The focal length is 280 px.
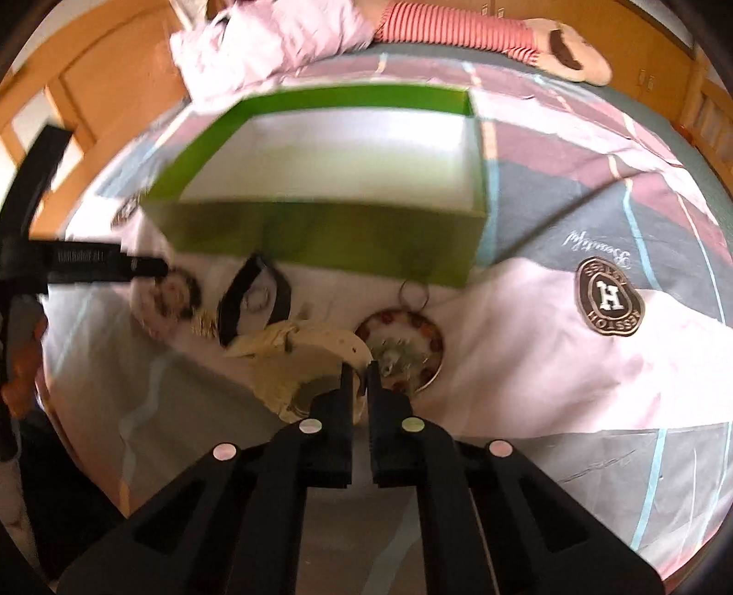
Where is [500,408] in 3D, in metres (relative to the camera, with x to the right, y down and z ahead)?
(0.083, 0.069, 0.153)

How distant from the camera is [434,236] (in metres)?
0.156

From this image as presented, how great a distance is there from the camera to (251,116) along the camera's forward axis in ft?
0.980

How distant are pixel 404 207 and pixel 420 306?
7.5cm

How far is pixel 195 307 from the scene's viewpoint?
209 millimetres

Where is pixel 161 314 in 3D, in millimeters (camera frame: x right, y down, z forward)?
(-185, 15, 208)

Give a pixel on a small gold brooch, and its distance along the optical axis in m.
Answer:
[205, 325], 0.201 m

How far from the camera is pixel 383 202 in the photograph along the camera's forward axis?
143mm

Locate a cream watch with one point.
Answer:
[297, 353]

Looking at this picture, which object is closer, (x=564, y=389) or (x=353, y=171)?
(x=564, y=389)

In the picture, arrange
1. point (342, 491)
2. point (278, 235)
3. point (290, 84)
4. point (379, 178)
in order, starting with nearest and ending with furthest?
point (342, 491), point (278, 235), point (379, 178), point (290, 84)

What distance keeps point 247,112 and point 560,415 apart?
45.5cm

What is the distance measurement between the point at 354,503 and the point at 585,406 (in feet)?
0.537

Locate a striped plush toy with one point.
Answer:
[458,31]

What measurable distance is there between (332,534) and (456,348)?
14.3cm

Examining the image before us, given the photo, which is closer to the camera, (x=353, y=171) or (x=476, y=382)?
(x=476, y=382)

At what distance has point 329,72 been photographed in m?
0.480

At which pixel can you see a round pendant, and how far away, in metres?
(412, 339), 0.181 metres

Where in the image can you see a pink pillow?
(273, 40)

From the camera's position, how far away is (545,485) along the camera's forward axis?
0.154 ft

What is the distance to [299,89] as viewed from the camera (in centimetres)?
26.1

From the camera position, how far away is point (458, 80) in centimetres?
41.5
